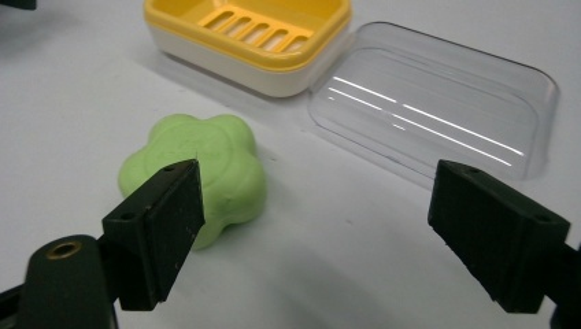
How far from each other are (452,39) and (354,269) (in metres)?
0.205

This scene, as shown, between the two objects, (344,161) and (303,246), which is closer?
(303,246)

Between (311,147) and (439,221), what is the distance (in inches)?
3.73

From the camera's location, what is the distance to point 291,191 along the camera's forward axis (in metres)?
0.159

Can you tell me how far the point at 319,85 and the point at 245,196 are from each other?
0.363ft

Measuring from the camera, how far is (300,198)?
0.512 feet

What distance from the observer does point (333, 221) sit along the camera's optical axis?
0.149 meters

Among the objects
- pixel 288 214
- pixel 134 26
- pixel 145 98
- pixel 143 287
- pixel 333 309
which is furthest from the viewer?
pixel 134 26

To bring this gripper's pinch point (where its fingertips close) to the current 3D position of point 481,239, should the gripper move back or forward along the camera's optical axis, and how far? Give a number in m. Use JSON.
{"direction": "back", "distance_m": 0.038}

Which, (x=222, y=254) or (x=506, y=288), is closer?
(x=506, y=288)

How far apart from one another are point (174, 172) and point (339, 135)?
11.8cm

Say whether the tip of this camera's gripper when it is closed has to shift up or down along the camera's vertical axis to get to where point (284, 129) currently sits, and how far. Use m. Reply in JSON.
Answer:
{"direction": "up", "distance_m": 0.028}

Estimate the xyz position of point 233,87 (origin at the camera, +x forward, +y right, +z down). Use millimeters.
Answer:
(206, -39, -53)

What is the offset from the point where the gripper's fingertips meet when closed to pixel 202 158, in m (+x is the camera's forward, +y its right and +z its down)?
(0.015, -0.046, -0.009)

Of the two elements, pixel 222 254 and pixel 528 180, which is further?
pixel 528 180

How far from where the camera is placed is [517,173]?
0.164 m

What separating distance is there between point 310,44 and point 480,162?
118 millimetres

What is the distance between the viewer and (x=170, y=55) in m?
0.227

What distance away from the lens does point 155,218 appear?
0.064 m

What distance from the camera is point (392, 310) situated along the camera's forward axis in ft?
0.411

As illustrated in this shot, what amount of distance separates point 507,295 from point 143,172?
127 millimetres

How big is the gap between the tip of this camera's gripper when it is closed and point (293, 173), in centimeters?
5.3

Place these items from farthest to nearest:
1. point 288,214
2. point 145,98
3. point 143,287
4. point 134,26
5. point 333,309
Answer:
point 134,26 > point 145,98 > point 288,214 > point 333,309 > point 143,287

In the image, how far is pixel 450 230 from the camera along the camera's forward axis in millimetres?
86

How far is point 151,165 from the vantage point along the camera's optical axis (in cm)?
12.7

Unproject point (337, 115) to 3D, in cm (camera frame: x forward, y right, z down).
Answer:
(18.9, 3.0, -3.1)

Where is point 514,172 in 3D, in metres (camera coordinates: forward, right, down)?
(0.164, 0.125, 0.004)
